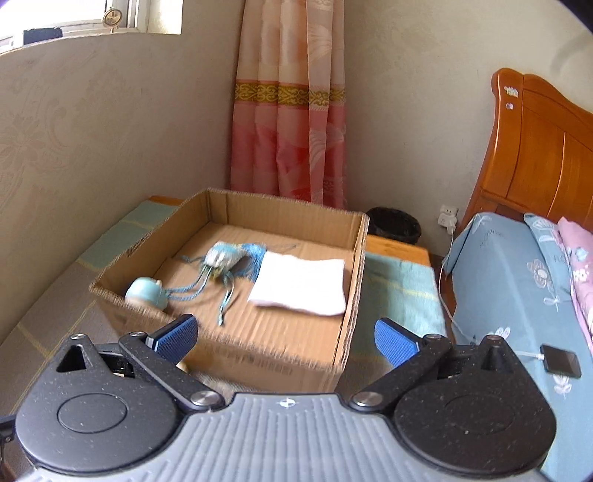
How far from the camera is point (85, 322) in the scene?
10.90 inches

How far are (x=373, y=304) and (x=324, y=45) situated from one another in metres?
0.73

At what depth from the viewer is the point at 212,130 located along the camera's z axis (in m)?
0.71

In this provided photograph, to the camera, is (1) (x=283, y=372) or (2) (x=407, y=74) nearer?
(1) (x=283, y=372)

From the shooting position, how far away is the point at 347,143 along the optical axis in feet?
3.58

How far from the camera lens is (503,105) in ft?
2.21

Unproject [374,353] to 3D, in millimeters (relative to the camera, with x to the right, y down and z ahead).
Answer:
(96, 109, 280)

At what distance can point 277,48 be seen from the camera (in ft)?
2.04

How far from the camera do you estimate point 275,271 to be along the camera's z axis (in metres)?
0.34

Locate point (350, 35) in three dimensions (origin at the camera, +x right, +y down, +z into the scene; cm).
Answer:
(24.8, -87.3, 82.2)

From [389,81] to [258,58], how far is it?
0.56 metres

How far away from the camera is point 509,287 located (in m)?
0.57

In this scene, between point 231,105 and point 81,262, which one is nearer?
point 81,262

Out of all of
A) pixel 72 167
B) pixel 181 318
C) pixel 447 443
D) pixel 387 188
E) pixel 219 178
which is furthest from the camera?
pixel 387 188

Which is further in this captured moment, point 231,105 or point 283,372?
point 231,105

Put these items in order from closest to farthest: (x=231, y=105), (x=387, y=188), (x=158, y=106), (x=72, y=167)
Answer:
(x=72, y=167)
(x=158, y=106)
(x=231, y=105)
(x=387, y=188)

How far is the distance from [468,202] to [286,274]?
44.55 inches

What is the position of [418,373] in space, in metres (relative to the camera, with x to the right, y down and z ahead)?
(0.036, 0.033, 0.066)

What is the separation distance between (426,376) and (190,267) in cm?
32.5

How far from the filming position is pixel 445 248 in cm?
121.5

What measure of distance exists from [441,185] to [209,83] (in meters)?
1.01

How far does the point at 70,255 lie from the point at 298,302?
390 millimetres

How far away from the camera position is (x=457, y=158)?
974 millimetres
